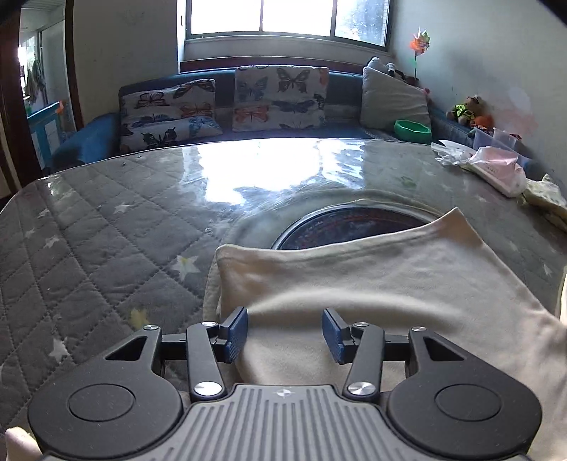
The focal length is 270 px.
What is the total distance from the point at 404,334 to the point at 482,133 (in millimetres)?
1730

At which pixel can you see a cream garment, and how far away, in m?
(372, 270), 0.214 m

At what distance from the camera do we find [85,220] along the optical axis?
24.5 cm

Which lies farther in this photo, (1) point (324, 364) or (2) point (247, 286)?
(2) point (247, 286)

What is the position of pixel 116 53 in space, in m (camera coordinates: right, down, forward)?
(-1.121, -1.300, 1.094)

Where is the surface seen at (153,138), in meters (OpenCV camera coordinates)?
(-0.720, -0.607, 1.217)

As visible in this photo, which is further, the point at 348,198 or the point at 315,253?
the point at 348,198

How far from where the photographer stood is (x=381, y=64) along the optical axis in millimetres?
1584

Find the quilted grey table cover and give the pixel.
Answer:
(89, 241)

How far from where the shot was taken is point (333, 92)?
1567mm

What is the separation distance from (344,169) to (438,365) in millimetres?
330

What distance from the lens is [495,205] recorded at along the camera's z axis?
1.082 ft

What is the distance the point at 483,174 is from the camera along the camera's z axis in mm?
396

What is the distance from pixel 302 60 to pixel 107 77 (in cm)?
152.1

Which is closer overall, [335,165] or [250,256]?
[250,256]

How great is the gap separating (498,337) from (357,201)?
0.210 metres

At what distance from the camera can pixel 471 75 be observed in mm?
1305

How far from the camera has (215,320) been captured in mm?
171

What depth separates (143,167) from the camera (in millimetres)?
343
